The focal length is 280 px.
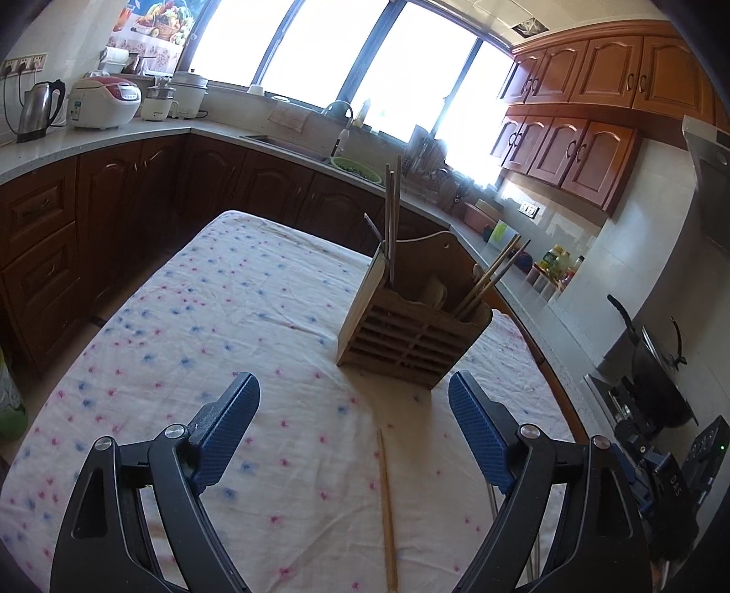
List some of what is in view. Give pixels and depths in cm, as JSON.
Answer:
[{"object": "wooden chopstick", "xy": [386, 511], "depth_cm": 20.1}]

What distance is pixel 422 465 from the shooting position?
10.11 inches

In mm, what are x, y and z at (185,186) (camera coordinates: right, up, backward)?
(-878, 599, -1220)

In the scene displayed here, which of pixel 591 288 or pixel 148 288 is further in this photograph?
pixel 591 288

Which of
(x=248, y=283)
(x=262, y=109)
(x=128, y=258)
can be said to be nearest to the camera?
(x=248, y=283)

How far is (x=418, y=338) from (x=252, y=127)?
183.9 centimetres

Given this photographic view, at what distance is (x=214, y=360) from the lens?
261mm

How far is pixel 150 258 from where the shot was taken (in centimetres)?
122.2

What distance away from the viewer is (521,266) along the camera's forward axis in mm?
1308

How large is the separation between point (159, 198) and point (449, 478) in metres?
1.534

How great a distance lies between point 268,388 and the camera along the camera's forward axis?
0.265m

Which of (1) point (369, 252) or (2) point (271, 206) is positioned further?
(1) point (369, 252)

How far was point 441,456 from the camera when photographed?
27.6 centimetres

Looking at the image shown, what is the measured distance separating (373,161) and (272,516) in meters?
1.845

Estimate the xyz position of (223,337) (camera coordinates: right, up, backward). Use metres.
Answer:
(-0.142, -0.043, -0.291)

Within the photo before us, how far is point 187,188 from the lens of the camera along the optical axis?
1.228 meters

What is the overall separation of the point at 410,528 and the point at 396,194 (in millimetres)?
317

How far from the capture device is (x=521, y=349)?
608 millimetres
